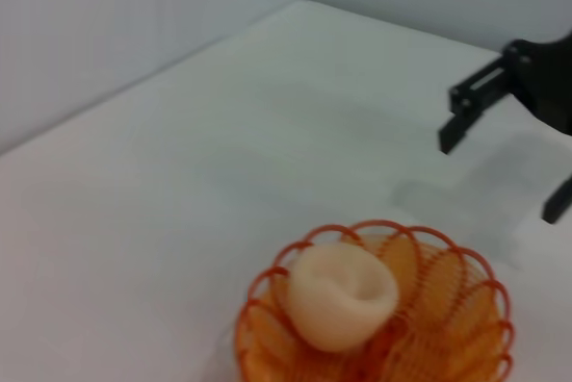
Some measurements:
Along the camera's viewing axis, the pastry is 33.0 cm out.
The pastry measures 5.7 cm across.
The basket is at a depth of 36.5 cm.
